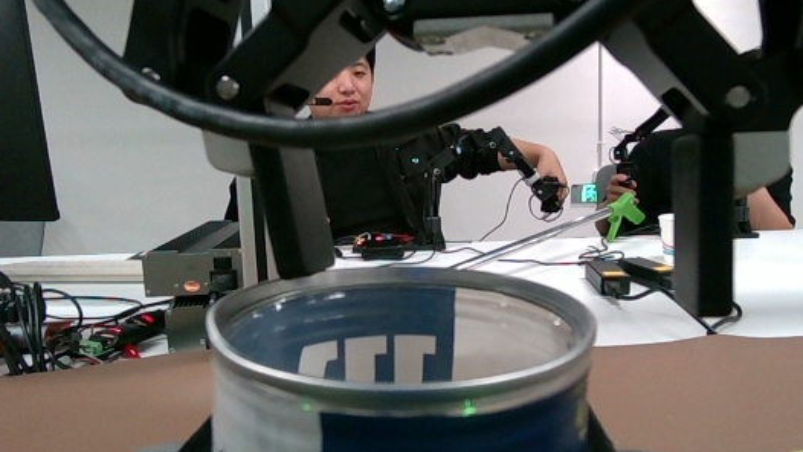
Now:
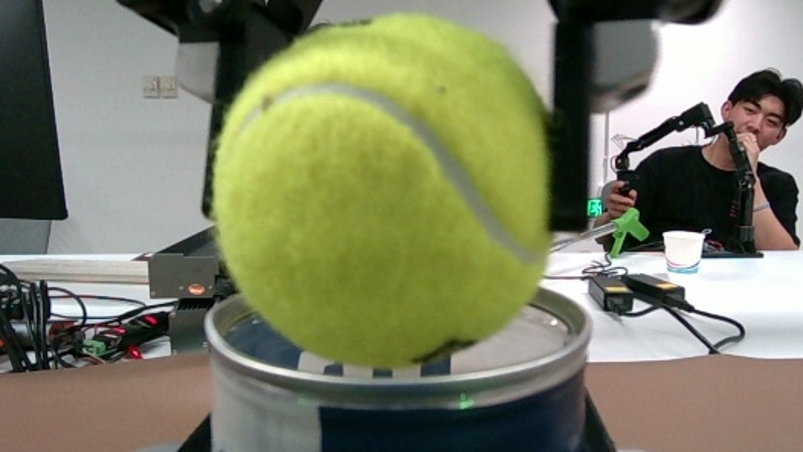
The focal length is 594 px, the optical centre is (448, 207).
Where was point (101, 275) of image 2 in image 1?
[96, 275]
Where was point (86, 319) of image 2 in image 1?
[82, 320]
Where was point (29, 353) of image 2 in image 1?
[26, 356]
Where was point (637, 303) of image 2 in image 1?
[634, 286]
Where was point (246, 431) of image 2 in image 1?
moved
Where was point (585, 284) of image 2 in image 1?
[582, 269]
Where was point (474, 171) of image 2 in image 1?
moved
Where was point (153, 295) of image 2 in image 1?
[148, 293]
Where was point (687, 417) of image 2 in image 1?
[686, 398]
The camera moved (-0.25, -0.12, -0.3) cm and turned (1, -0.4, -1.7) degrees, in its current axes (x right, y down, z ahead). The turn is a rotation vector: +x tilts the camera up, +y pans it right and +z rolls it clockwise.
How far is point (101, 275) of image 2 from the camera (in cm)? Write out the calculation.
Match in image 1: (96, 275)
Lens distortion: small
Without the rotation = (96, 275) rotated by (-1, 0.4, 1.7) degrees = (99, 275)
Shift in x = 99 - 101 = -2 px, too small to triangulate
Estimated depth ≈ 105.2 cm
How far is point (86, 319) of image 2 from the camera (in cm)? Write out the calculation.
Match in image 1: (82, 320)
Lens distortion: small
Without the rotation = (82, 320) rotated by (-1, 0.4, 1.7) degrees = (83, 319)
Shift in x = 83 - 86 = -3 px, too small to triangulate
Estimated depth ≈ 80.1 cm
